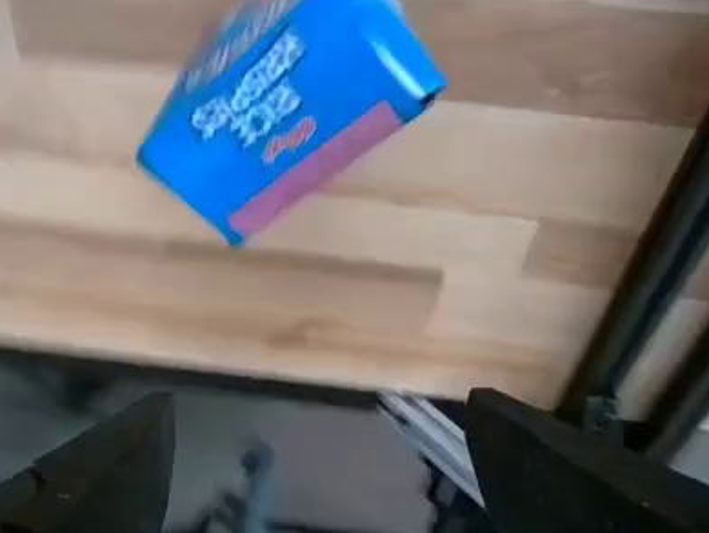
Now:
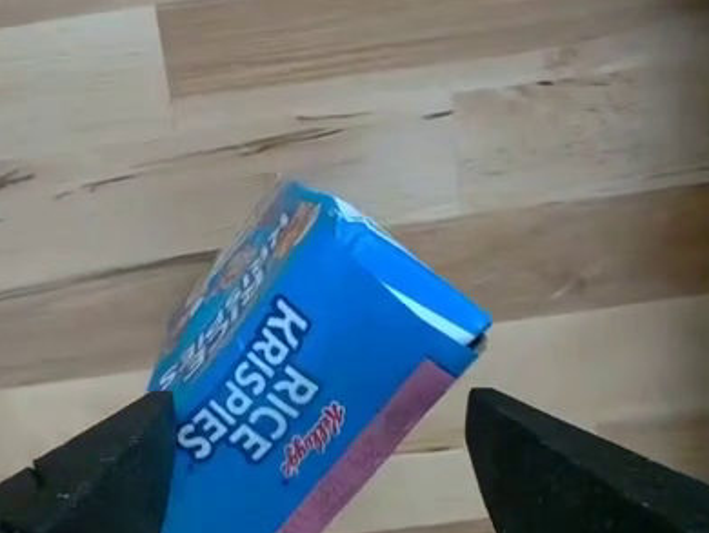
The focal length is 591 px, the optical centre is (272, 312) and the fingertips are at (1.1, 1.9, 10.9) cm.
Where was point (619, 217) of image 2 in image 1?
[636, 33]
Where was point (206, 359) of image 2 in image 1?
[225, 64]
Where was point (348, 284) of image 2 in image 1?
[342, 29]
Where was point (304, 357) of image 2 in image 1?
[294, 78]
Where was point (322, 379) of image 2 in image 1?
[304, 98]
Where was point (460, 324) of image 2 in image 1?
[421, 84]
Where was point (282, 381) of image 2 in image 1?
[275, 93]
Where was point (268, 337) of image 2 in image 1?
[271, 56]
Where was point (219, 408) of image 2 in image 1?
[225, 103]
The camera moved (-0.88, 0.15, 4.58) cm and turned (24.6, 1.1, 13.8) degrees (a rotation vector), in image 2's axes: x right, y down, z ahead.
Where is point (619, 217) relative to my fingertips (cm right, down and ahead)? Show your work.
Match in image 1: (636, 33)
Lens distortion: small
Without the rotation = (636, 33) rotated by (-24.6, -1.1, -13.8) degrees = (540, 239)
Shift in x = 540 − 619 = -79 px
Pixels from centre = 540 − 272 = 268 px
Depth = (focal length × move right − pixels from centre × move ahead) ÷ shift = (591 × (-0.88) − 268 × 4.58) ÷ (-79) = (-520.08 − 1227.44) ÷ (-79) = -1747.52 ÷ (-79) = 22.1 cm
Right of the camera ≈ 13.1 cm
Down from the camera ≈ -3.6 cm
From the fingertips = (right, down, depth) − fingertips = (13.1, -3.6, 22.1) − (1.1, 1.9, 10.9) = (12.0, -5.5, 11.2) cm
If I closed now, would that point be between the fingertips? no
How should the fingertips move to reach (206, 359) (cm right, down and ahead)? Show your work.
Match in image 1: (225, 64)
Lens distortion: small
Without the rotation = (225, 64) rotated by (-24.6, -1.1, -13.8) degrees = (193, 346)
Shift in x = 193 − 206 = -13 px
Pixels from centre = 193 − 272 = -79 px
Depth = (focal length × move right − pixels from centre × move ahead) ÷ shift = (591 × (-0.88) − (-79) × 4.58) ÷ (-13) = (-520.08 − (-361.82)) ÷ (-13) = -158.26 ÷ (-13) = 12.2 cm
Right of the camera = (x − centre x) × depth ÷ focal length = (206 − 272) × 12.2 ÷ 591 = -1.4 cm
Down from the camera = (y − centre y) × depth ÷ focal length = (359 − 312) × 12.2 ÷ 591 = 1.0 cm
From the fingertips = (right, down, depth) − fingertips = (-1.4, 1.0, 12.2) − (1.1, 1.9, 10.9) = (-2.5, -0.9, 1.3) cm
If I closed now, would that point be between the fingertips? no
